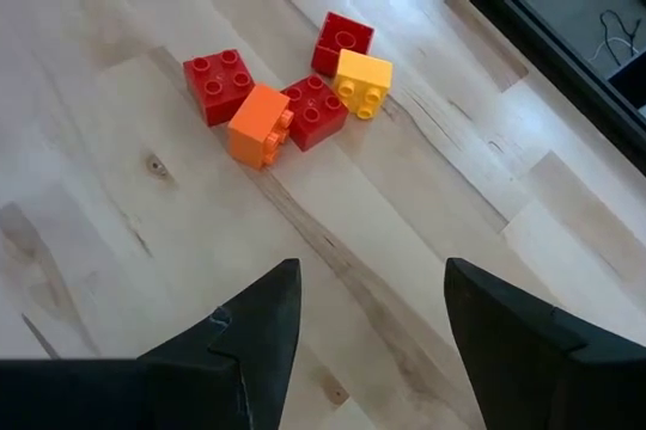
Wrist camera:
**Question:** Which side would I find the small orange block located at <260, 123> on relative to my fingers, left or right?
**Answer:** Left.

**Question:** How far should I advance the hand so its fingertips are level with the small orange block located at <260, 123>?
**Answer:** 10.3 centimetres.

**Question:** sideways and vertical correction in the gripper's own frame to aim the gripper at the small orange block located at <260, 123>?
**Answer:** Left by 5.4 centimetres, up by 2.8 centimetres.

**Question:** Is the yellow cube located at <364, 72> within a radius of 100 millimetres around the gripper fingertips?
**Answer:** Nope.

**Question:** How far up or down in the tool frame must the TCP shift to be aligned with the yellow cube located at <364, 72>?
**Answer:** Up by 5.2 centimetres.

